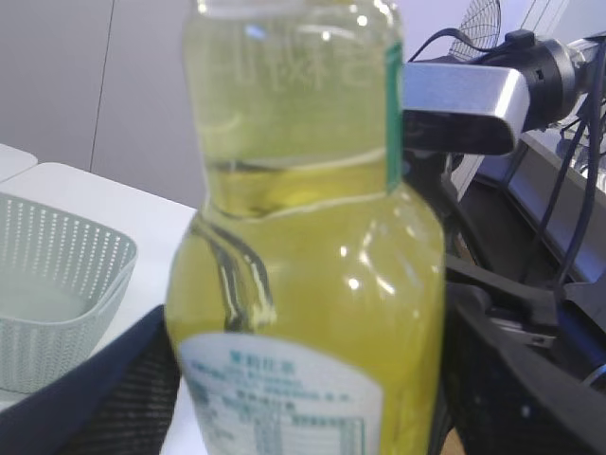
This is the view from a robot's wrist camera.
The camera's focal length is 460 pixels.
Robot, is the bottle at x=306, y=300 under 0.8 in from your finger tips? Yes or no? No.
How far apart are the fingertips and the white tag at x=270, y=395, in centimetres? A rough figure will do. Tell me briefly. The distance from the fingertips to the white tag at x=270, y=395 is 3 cm.
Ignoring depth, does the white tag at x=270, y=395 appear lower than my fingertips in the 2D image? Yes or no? Yes.
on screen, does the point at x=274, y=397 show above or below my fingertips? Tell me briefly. In the photo, the point at x=274, y=397 is below the fingertips.
